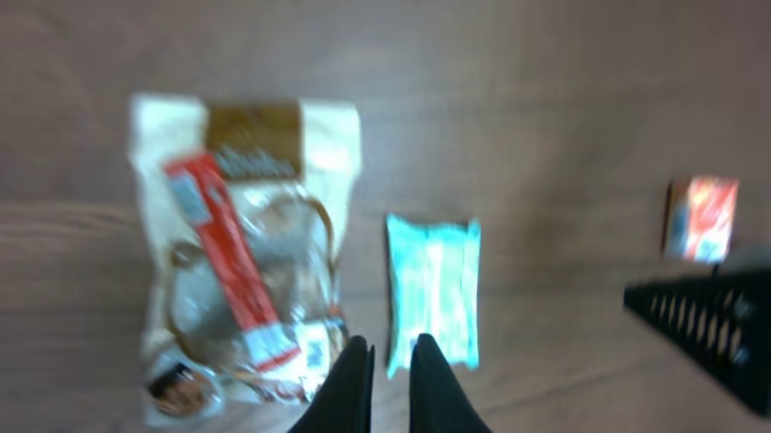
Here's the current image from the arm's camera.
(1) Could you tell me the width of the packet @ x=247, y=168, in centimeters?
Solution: Approx. 13.0cm.
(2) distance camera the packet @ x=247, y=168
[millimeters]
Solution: Approx. 267mm.
